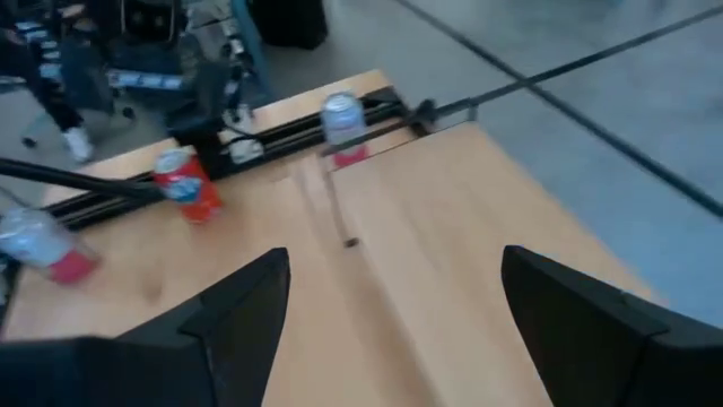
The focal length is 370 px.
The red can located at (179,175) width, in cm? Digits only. 6.3
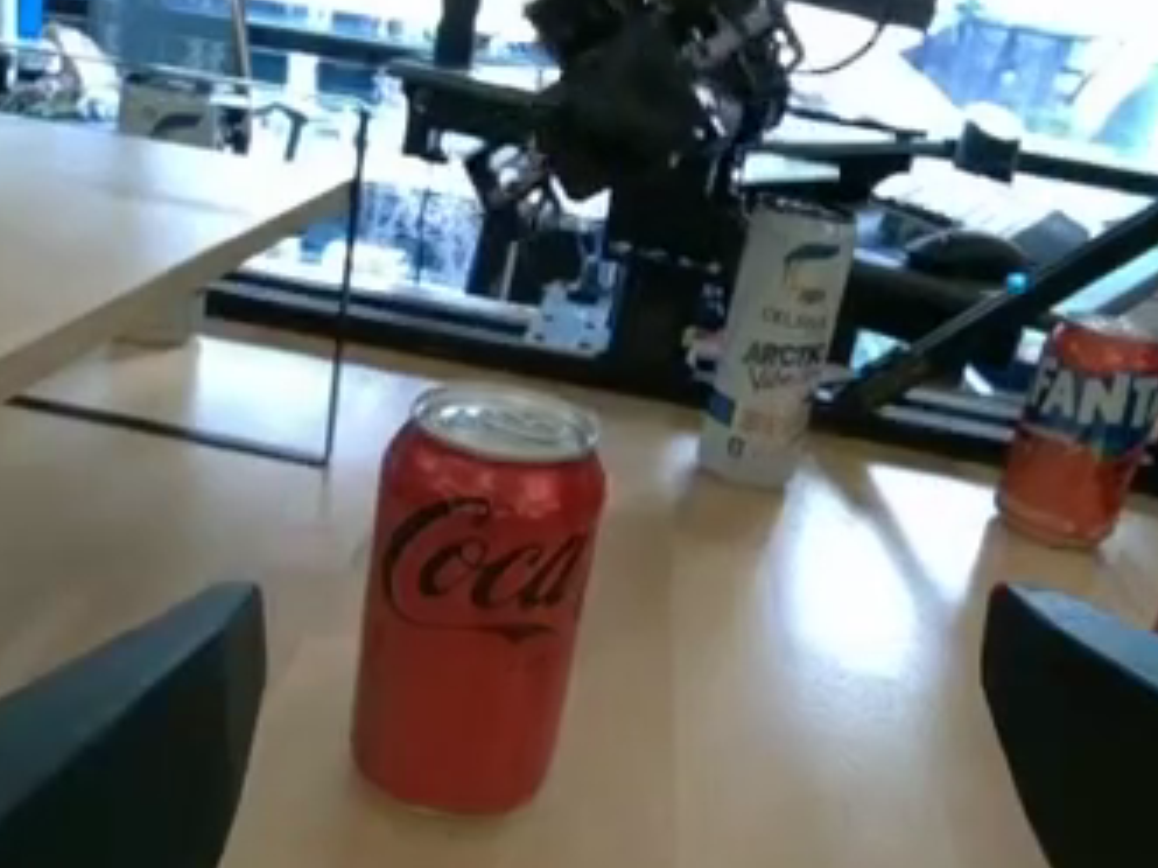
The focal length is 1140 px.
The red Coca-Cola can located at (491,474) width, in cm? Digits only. 6.0
